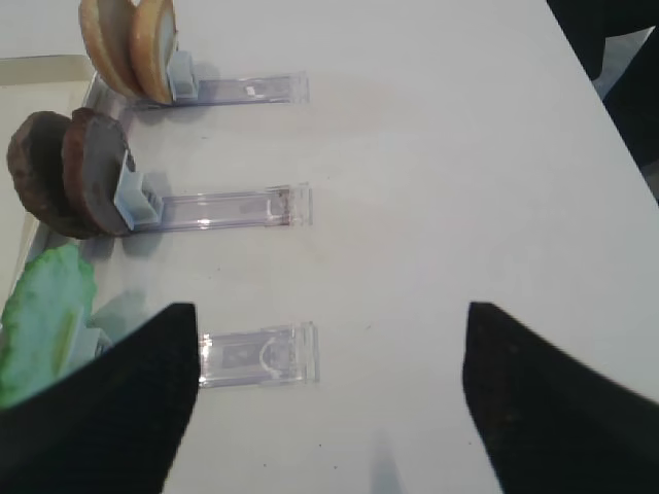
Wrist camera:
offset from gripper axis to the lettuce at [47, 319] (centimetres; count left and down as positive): (+14.0, +6.5)
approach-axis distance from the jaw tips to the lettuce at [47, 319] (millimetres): 114
